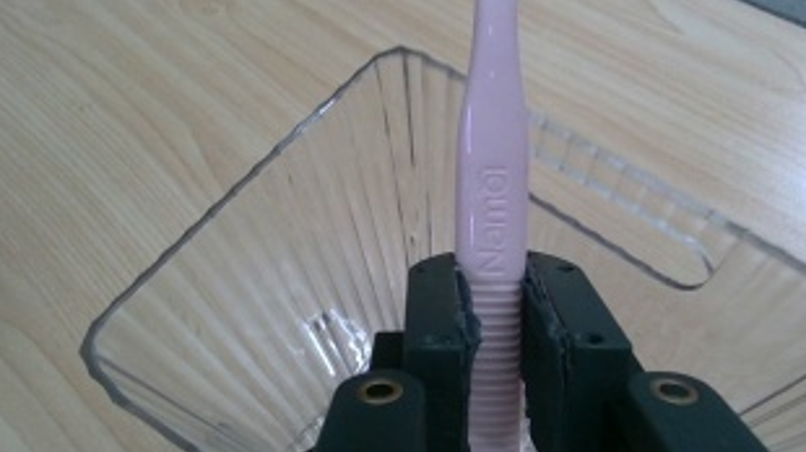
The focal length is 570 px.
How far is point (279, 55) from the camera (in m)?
0.298
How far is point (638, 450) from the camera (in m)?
0.068
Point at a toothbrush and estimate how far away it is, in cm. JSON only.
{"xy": [492, 138], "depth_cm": 9.5}
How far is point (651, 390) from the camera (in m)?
0.072
